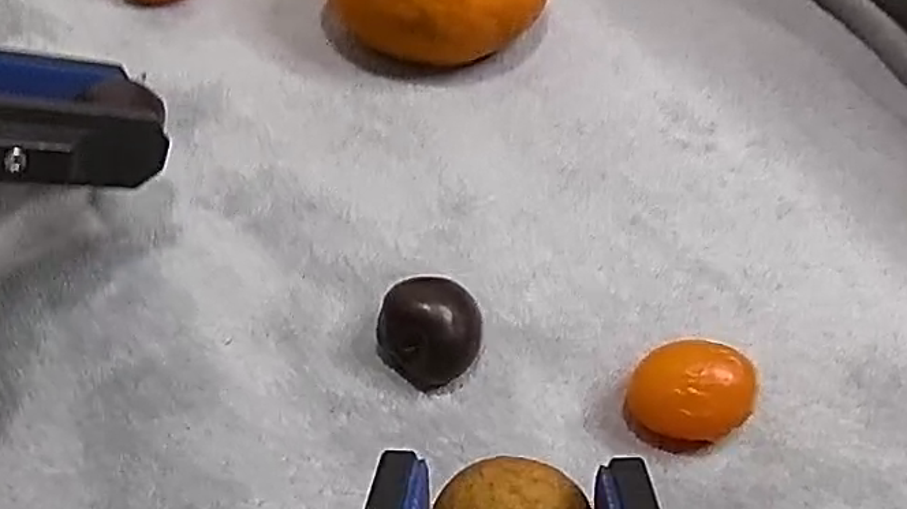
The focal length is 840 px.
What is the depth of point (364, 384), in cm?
19.2
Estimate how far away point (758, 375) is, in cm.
20.0
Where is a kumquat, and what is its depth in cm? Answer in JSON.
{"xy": [691, 390], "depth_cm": 17.8}
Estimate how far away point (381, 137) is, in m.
0.239
